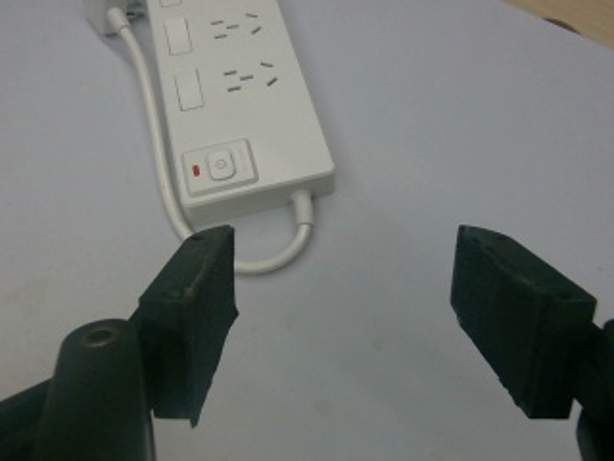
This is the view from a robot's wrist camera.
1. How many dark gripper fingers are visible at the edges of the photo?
Two fingers
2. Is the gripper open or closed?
The gripper is open.
3. Between the surface at (202, 204) and the power strip at (231, 104), how far is it? No need to be exact.
About 7 centimetres.
4. Which is closest to the camera between the power strip at (231, 104) and the surface at (449, 388)?
The surface at (449, 388).
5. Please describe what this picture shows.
A white power strip with a white cord lies on a pale surface, with the dark fingers of a gripper in the foreground.
